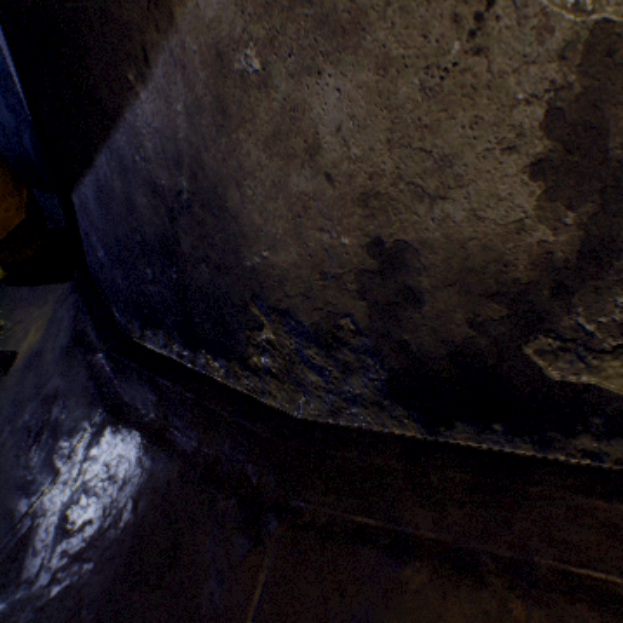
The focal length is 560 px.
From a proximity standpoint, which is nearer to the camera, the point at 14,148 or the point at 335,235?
the point at 335,235

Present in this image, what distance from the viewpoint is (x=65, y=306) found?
328cm

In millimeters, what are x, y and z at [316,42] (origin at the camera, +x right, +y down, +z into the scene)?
(8, -501, 1068)

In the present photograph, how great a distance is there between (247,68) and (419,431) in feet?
3.13

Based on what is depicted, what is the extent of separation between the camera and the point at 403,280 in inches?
49.1

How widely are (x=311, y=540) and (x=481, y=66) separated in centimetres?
121

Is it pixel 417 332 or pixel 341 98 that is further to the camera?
pixel 417 332

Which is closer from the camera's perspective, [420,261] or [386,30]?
[386,30]

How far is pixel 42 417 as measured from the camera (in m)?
2.49

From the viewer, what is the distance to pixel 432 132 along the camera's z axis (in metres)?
1.07

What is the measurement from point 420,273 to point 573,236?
303 mm

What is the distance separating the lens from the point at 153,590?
5.34 feet

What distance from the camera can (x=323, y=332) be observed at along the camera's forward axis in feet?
4.62

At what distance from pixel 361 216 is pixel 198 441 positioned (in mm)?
1095

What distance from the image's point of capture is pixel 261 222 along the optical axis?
132cm

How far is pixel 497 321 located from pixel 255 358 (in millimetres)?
697

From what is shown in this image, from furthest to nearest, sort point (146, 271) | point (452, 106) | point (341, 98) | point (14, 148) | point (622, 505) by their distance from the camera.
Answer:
point (14, 148), point (146, 271), point (622, 505), point (341, 98), point (452, 106)

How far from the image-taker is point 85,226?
1990mm

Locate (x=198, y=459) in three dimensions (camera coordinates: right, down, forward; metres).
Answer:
(-0.39, 0.51, 1.86)

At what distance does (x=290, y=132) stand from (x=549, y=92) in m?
0.49

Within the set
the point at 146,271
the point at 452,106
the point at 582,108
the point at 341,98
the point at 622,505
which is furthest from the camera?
the point at 146,271

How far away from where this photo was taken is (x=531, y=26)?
929 mm

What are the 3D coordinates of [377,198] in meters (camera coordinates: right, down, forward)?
(0.14, -0.23, 1.17)
